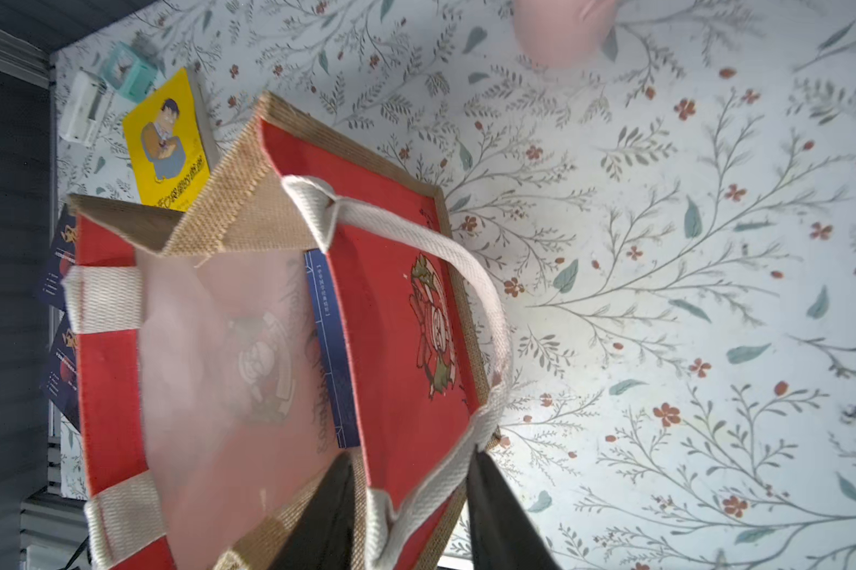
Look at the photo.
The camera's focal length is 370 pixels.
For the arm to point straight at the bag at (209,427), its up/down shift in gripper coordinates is 136 millimetres down.
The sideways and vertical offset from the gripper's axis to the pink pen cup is 110 millimetres to the right and 131 millimetres up.
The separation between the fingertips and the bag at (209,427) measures 247 millimetres.
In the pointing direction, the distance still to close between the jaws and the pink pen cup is 266 millimetres.
